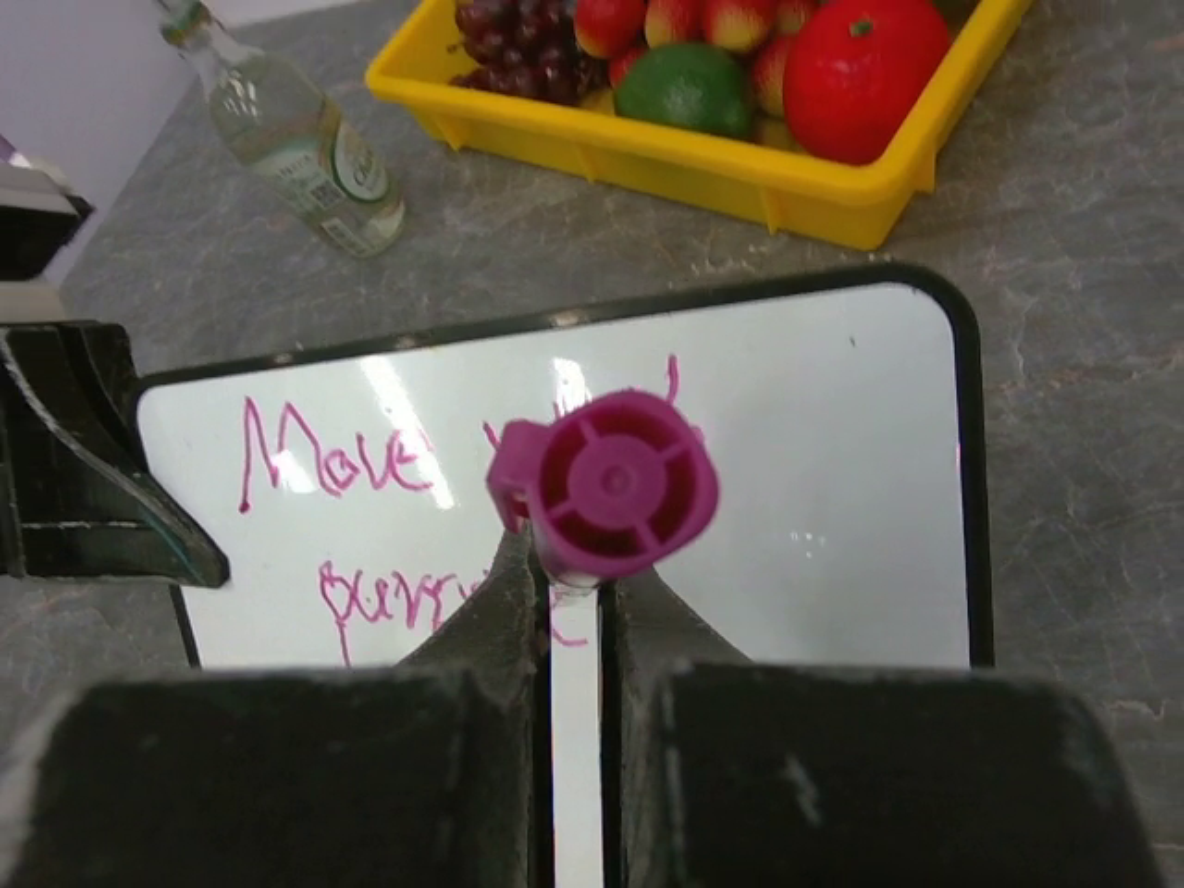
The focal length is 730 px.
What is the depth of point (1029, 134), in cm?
34.6
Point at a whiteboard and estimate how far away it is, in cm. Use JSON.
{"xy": [330, 470], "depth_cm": 25.3}
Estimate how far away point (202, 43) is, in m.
0.377
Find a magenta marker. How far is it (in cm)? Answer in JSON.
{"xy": [615, 485], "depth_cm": 6.5}
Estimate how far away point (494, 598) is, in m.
0.103
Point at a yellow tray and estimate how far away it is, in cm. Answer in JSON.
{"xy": [844, 204], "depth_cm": 30.7}
